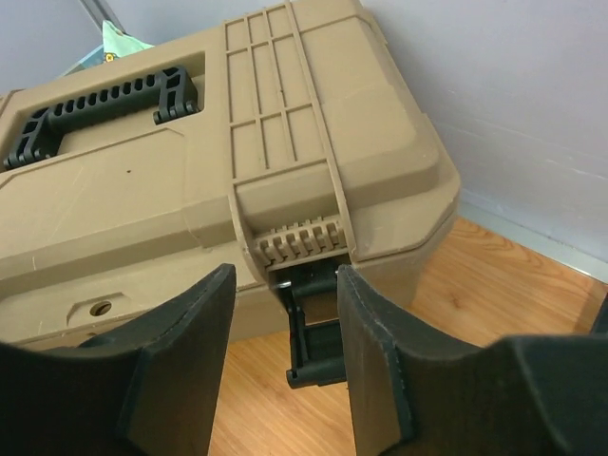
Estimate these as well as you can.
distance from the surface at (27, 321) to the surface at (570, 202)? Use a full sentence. The surface at (570, 202) lies at a distance from the surface at (27, 321) of about 42.9 centimeters.
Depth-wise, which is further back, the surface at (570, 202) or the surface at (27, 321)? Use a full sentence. Between the surface at (570, 202) and the surface at (27, 321), the one lying at greater depth is the surface at (570, 202).
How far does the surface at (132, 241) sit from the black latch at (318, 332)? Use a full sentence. The actual distance between the black latch at (318, 332) and the surface at (132, 241) is close to 12.2 centimeters.
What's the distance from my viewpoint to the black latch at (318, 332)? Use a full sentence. As far as I can tell, the black latch at (318, 332) is 22.6 centimeters from the camera.
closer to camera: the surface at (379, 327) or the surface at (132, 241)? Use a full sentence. Looking at the surface at (379, 327) and the surface at (132, 241), the camera sits closer to the surface at (379, 327).
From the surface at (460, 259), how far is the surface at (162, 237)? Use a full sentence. The 3D distance between the surface at (460, 259) and the surface at (162, 237) comes to 29.4 centimeters.
